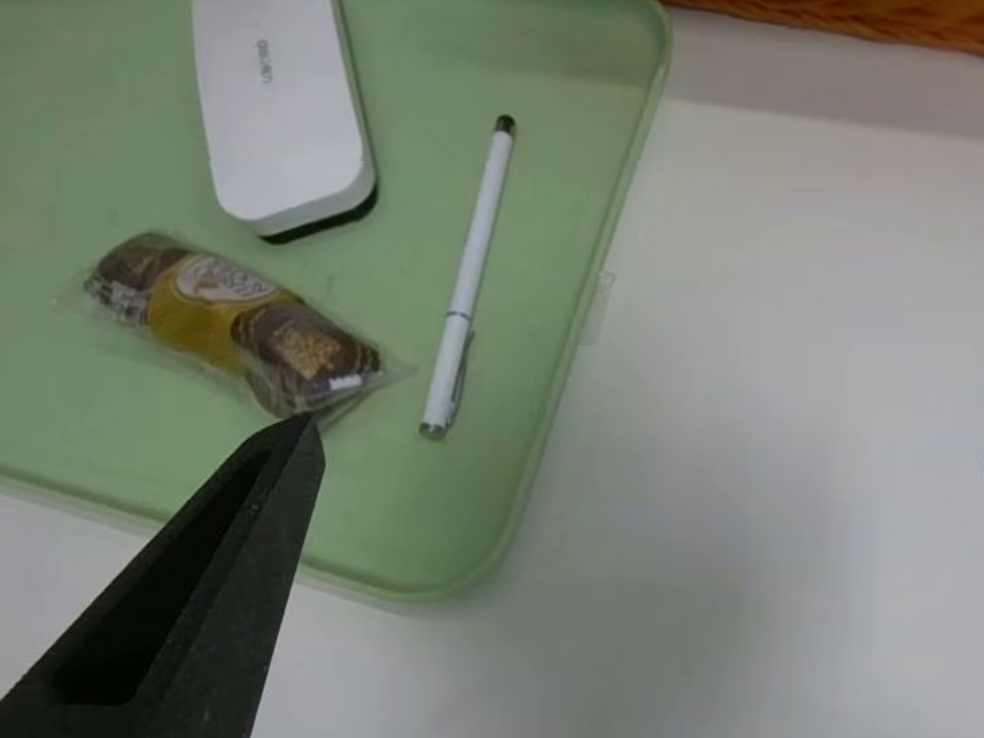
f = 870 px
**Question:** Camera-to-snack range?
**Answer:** Approximately 0.303 metres.

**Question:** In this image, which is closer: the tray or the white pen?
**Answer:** The white pen.

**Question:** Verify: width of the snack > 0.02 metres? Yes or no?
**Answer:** Yes.

